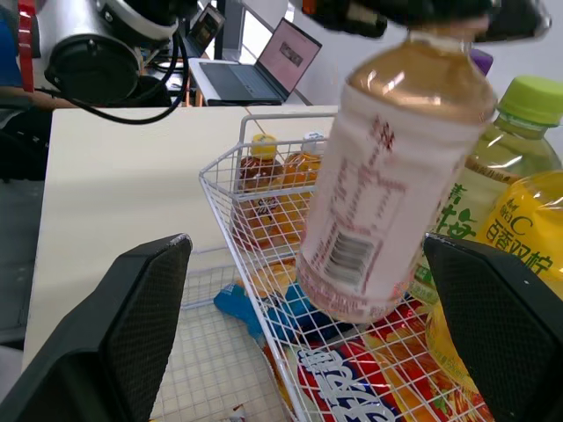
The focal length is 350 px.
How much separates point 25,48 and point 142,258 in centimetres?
26.7

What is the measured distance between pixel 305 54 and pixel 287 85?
0.112m

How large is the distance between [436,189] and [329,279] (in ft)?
0.208

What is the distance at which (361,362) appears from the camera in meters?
0.266

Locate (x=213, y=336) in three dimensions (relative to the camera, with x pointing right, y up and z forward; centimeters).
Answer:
(-7.7, -13.1, 36.7)

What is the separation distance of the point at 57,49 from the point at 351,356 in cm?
31.9

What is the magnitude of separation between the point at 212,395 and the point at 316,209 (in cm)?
24.9

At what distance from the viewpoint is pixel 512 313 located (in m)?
0.065

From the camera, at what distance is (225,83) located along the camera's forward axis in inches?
43.76

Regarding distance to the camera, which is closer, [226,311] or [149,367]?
[149,367]

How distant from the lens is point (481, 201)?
0.194 meters

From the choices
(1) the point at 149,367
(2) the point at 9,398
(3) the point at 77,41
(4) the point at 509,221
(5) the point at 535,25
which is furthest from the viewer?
(3) the point at 77,41

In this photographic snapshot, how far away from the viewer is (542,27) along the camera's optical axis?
0.368 feet

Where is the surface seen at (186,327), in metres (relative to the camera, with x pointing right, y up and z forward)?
(-0.106, -0.122, 0.369)

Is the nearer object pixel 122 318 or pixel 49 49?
pixel 122 318

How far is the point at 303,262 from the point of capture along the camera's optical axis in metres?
0.176

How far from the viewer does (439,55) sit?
0.388 ft

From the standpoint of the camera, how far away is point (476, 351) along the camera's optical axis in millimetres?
76

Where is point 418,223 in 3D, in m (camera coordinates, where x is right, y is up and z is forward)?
(0.055, -0.004, 0.143)

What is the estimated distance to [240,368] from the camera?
34.5 cm

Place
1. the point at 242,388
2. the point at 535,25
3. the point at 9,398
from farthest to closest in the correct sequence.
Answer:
the point at 242,388 → the point at 535,25 → the point at 9,398

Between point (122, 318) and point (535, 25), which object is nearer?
point (122, 318)
